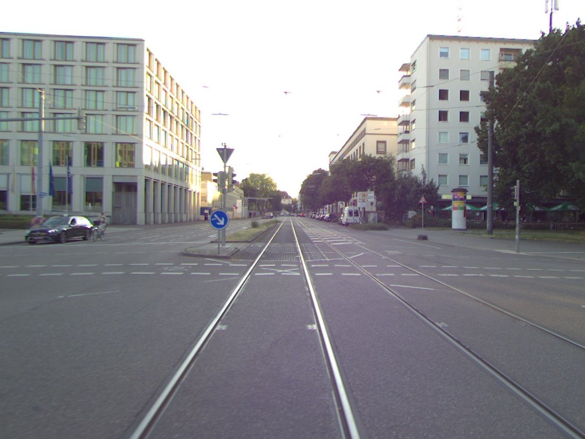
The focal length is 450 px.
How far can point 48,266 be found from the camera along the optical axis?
41.3ft

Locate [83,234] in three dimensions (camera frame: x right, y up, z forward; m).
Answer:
(-12.74, -0.86, 28.80)

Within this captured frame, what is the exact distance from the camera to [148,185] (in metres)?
62.3

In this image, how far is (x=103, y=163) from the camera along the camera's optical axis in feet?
193

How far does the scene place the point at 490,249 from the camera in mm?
21953

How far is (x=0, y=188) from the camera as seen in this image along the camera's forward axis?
58.7 meters

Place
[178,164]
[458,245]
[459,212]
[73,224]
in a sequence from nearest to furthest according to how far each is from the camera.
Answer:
[458,245]
[73,224]
[459,212]
[178,164]

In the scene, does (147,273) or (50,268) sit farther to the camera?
(50,268)

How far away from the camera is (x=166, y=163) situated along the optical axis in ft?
230

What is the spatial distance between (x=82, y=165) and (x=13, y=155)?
8.18 m

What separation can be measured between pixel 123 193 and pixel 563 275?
182ft

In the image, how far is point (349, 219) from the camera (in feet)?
191

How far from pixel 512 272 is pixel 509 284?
2.68 meters

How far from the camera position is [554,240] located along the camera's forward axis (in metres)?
27.0

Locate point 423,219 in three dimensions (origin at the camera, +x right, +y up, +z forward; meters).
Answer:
(14.40, 0.02, 48.73)

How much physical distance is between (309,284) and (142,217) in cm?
5284

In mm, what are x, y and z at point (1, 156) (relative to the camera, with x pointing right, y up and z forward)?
(-35955, 7498, 58752)

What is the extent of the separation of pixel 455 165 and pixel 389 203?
10.4 meters

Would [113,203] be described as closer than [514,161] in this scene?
No

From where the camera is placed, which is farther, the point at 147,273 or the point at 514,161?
the point at 514,161

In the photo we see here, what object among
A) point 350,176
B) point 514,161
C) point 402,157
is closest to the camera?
point 514,161

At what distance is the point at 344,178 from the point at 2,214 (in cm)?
4320

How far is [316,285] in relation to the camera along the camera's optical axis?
367 inches
